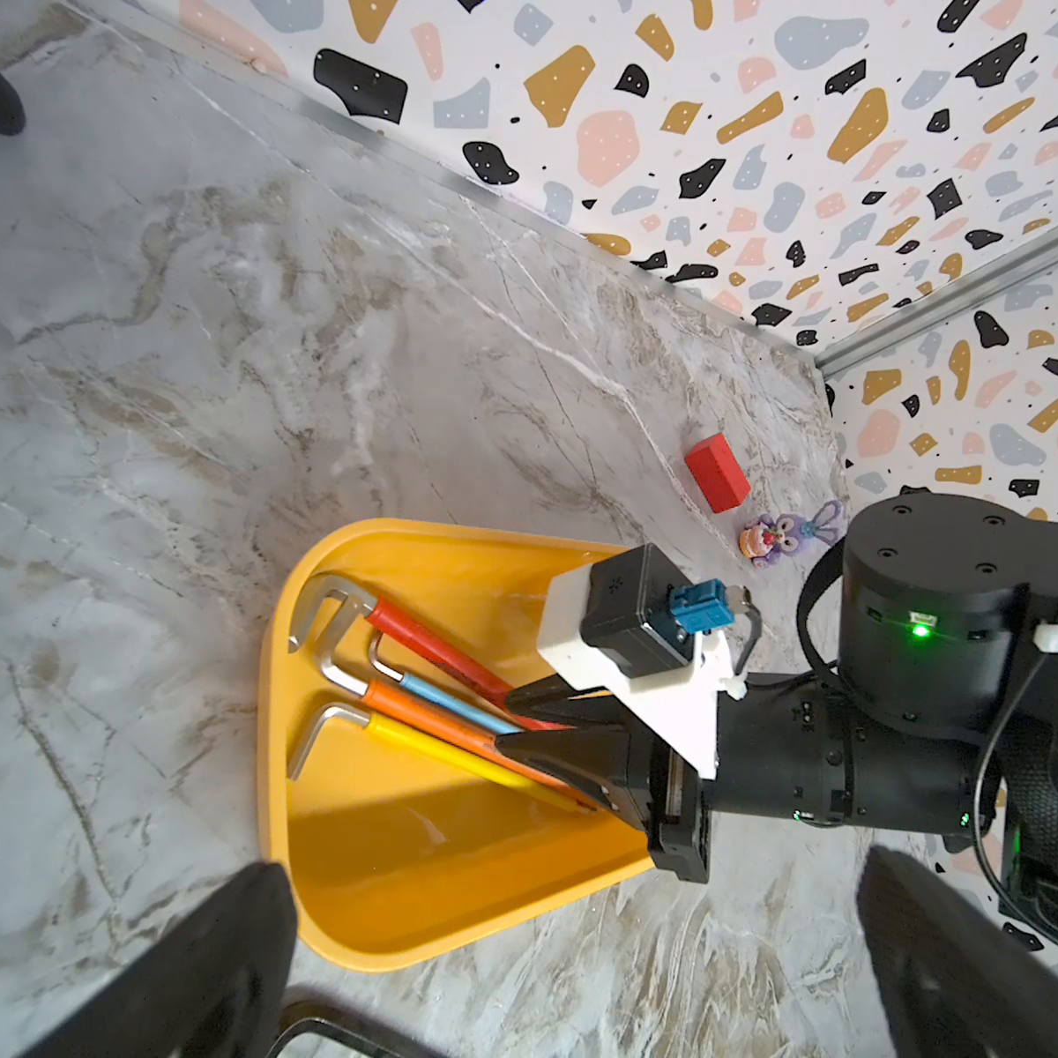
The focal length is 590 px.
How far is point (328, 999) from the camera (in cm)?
25.5
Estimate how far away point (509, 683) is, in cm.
33.5
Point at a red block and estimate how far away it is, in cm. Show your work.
Position in the image: (720, 475)
Edges: (701, 443), (736, 506)
Size in the image = √((736 - 701)² + (506 - 443)²) = 72 px
Physical size ≈ 6.0 cm
Distance from the camera = focal length · physical size / size in the image = 590 · 6.0 / 72 = 49.2 cm
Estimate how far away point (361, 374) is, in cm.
33.2
